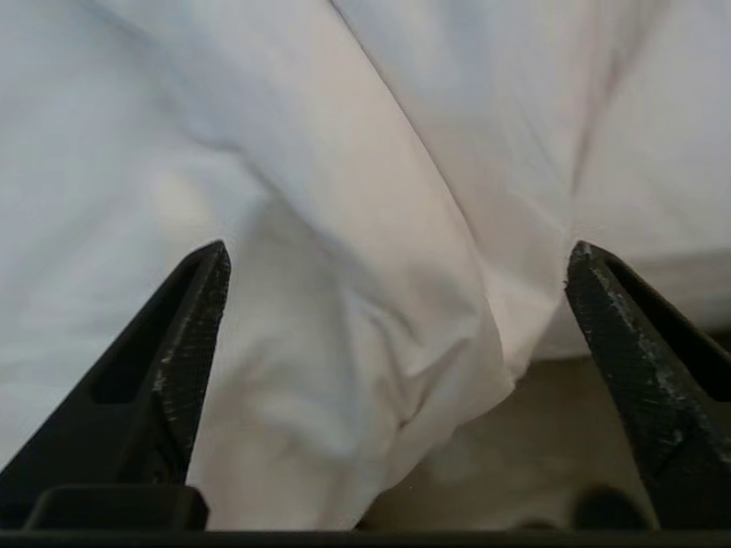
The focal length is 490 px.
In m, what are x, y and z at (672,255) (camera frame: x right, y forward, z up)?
(0.186, 0.299, 0.011)

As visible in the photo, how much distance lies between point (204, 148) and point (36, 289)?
0.360ft

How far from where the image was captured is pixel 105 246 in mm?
247

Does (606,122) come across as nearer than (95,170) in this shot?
No

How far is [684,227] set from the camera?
29.7cm

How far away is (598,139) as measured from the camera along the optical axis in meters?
0.297

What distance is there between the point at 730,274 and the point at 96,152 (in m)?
0.388

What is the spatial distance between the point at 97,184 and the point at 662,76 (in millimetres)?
335

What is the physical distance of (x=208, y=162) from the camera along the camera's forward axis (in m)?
0.239

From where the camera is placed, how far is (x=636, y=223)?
29.4 centimetres

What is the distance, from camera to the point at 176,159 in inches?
9.69

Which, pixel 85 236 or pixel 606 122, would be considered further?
pixel 606 122

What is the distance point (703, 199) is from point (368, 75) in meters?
0.239

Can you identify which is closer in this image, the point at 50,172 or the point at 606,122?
the point at 50,172

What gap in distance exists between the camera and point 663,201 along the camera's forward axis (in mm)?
295

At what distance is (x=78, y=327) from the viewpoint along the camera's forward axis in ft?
0.799

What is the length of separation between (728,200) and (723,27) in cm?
11.3

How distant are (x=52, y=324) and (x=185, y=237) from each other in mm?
80

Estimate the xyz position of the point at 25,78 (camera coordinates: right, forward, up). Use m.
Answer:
(-0.182, 0.262, 0.104)

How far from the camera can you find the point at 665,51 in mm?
309

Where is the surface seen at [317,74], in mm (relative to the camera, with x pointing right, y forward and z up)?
(-17, 170, 69)
